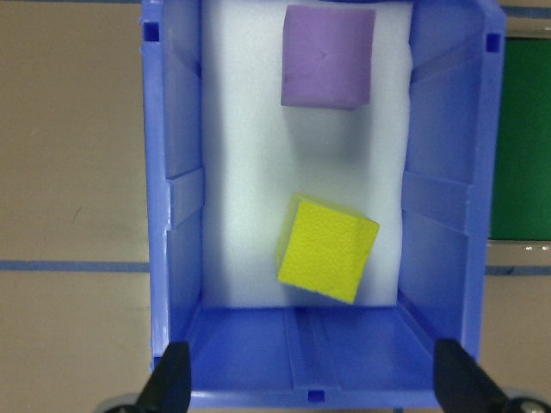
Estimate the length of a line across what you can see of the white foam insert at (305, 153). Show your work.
Physical size ≈ 17.1 cm
Edge pixels: (203, 153), (405, 153)
Size in the image = 405 − 203 = 202 px
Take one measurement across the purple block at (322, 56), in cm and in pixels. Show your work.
Physical size ≈ 5.9 cm
Edge pixels: (283, 54), (370, 60)
Size in the image = √((370 − 283)² + (60 − 54)²) = 87 px
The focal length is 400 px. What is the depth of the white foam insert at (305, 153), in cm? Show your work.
Distance = focal length × physical size / size in the image = 400 × 17.1 / 202 = 33.9 cm
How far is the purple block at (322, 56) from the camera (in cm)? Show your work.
Distance = focal length × physical size / size in the image = 400 × 5.9 / 87 = 27.1 cm
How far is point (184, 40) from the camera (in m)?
0.27
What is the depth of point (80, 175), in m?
0.37
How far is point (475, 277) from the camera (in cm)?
24.4
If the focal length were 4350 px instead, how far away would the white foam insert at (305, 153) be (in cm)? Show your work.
Distance = focal length × physical size / size in the image = 4350 × 17.1 / 202 = 368.2 cm
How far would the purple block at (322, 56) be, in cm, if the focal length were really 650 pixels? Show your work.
Distance = focal length × physical size / size in the image = 650 × 5.9 / 87 = 44.1 cm
